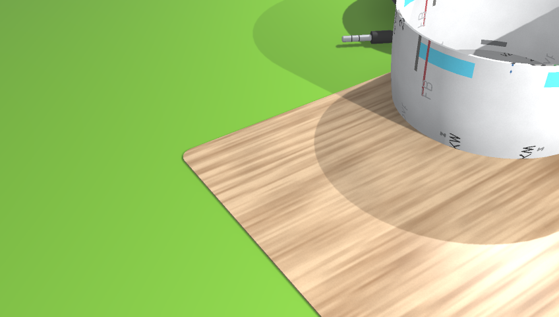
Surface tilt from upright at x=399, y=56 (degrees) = 2 degrees
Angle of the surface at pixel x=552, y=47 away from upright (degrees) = 6 degrees
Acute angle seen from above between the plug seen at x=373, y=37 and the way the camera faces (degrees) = 86 degrees
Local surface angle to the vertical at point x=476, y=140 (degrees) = 7 degrees
